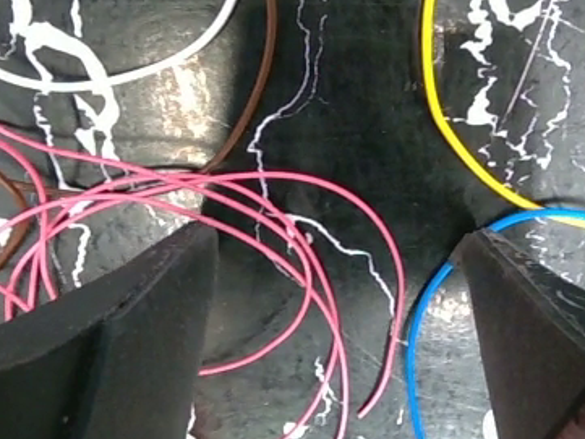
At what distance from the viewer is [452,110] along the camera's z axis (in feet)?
0.455

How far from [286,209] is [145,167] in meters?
0.034

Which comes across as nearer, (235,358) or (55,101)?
(55,101)

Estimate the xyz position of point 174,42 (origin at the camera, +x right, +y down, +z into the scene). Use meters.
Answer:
(-0.026, -0.039, 0.139)

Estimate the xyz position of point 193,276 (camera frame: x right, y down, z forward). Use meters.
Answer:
(-0.020, 0.011, 0.130)

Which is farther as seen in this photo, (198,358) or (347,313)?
(347,313)

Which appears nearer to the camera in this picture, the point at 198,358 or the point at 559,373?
the point at 559,373

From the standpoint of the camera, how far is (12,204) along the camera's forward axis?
15.8cm

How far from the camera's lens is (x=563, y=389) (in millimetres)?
87

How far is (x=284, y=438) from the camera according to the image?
0.163 meters

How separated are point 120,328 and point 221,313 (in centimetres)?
7.2

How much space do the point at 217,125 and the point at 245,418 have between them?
0.260 ft

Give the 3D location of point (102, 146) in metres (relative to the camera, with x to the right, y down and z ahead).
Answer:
(-0.044, -0.017, 0.150)

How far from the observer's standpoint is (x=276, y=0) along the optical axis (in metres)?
0.134

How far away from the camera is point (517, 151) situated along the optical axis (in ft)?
0.461

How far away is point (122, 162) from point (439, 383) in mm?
96

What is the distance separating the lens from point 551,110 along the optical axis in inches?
5.37

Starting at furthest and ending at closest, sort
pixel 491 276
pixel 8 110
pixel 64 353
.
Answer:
1. pixel 8 110
2. pixel 491 276
3. pixel 64 353

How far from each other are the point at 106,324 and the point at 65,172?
0.074m

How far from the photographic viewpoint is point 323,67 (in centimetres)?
13.8

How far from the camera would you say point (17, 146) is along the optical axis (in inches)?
5.98

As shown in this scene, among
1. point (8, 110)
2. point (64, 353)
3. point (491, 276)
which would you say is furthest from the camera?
point (8, 110)

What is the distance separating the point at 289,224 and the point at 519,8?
0.071m
